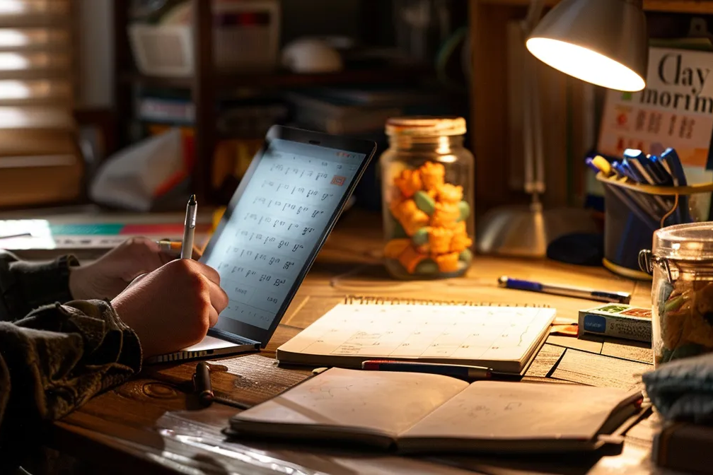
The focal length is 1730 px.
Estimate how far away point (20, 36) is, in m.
2.02
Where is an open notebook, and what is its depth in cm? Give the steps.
Position in the image: (439, 414)
Endpoints: (230, 418), (633, 414)
Span in the image = sqrt((633 - 230)**2 + (418 - 414)**2) = 403 px
Physical span ~ 25.5 cm
Distance from the camera = focal length * physical span / span in the image = 1730 * 25.5 / 403 = 109.5 cm
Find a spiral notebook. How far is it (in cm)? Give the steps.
Position in the image: (423, 334)
Endpoints: (279, 347), (547, 332)
Span in the image = sqrt((547 - 279)**2 + (347 - 332)**2) = 268 px
Physical span ~ 20.0 cm
Distance from the camera = focal length * physical span / span in the image = 1730 * 20.0 / 268 = 129.1 cm
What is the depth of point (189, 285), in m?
1.24
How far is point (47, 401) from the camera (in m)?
1.15
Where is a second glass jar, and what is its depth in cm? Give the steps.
Position in the image: (426, 198)
Endpoints: (425, 116), (428, 278)
Span in the image = sqrt((428 - 425)**2 + (278 - 116)**2) = 162 px
Physical span ~ 14.4 cm
Distance from the camera = focal length * physical span / span in the image = 1730 * 14.4 / 162 = 153.8 cm
